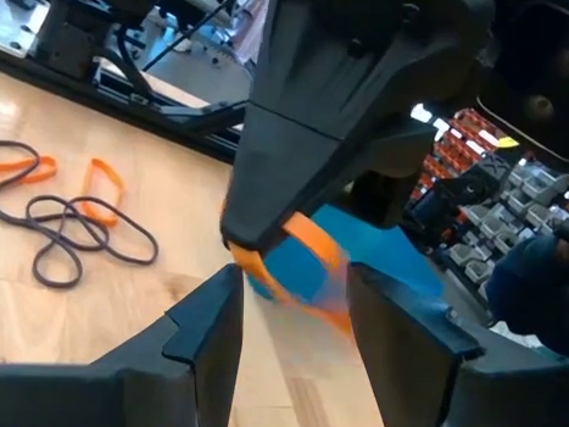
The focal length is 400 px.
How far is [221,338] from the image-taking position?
0.077 meters

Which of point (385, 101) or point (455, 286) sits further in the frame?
point (455, 286)

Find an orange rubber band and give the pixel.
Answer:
(300, 256)

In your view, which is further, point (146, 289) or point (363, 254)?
point (363, 254)

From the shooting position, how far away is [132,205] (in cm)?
30.6

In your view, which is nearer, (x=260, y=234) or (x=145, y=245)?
(x=260, y=234)

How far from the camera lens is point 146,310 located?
0.778 ft

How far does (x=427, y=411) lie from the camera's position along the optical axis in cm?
6.7

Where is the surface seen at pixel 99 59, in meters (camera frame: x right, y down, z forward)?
(-0.181, -0.151, 0.373)

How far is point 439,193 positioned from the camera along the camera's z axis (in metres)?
0.665

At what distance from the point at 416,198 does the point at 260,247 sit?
0.651 meters

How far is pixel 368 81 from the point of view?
0.105m

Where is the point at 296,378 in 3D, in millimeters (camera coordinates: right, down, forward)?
(8, 114, 271)

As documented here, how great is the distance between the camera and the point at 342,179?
0.392ft

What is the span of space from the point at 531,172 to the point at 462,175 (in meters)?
2.421

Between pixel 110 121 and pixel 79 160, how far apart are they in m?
0.090

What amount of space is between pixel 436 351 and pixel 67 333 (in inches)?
7.59

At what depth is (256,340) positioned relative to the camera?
275 millimetres
